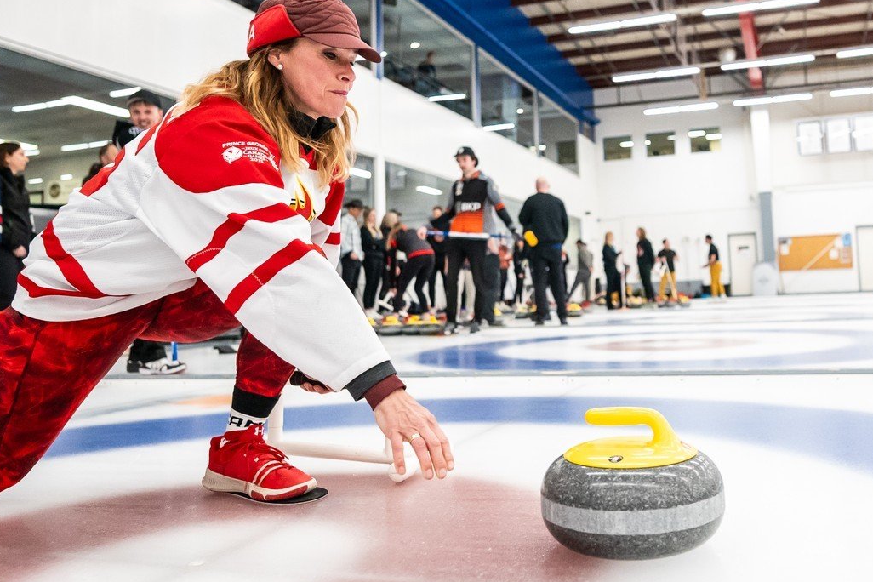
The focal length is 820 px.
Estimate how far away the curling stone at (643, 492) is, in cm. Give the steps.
Endpoints: (540, 487), (724, 487)
Physical span ≈ 24.1 cm
Span in pixels = 724 - 540 = 184 px
Distance from the camera = focal length · physical span / span in pixels = 820 · 24.1 / 184 = 107.4 cm
